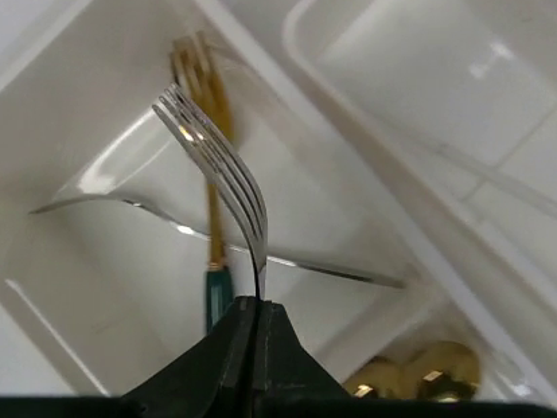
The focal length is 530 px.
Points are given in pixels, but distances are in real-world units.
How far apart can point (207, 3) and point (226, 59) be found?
68 millimetres

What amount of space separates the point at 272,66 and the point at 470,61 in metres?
0.131

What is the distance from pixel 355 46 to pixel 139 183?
0.134m

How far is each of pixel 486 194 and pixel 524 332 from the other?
7.6cm

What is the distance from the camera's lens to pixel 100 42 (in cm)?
22.4

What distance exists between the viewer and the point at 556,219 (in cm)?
27.4

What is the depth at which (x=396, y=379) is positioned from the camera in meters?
0.247

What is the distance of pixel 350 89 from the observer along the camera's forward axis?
28.0 cm

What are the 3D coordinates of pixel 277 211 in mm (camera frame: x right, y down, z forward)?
(0, 2, 281)

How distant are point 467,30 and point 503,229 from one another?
104 millimetres

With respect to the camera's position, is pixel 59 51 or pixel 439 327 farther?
pixel 439 327

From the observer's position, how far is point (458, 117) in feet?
0.909

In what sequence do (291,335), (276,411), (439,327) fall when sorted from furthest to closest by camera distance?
(439,327) → (291,335) → (276,411)

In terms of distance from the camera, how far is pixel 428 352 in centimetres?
24.8

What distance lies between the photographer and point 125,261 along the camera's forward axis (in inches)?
11.14

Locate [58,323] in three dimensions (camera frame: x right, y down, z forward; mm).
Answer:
(-91, 48, 216)

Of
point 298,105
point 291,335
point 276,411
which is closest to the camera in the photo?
point 276,411

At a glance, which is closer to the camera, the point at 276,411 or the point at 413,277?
the point at 276,411

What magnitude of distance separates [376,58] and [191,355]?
0.220 m

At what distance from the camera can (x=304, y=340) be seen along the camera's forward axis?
11.00 inches

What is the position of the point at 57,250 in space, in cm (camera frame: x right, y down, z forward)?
(-11.0, 2.1, 26.0)

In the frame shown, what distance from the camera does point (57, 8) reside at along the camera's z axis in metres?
0.291

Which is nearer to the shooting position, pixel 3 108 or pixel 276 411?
pixel 276 411
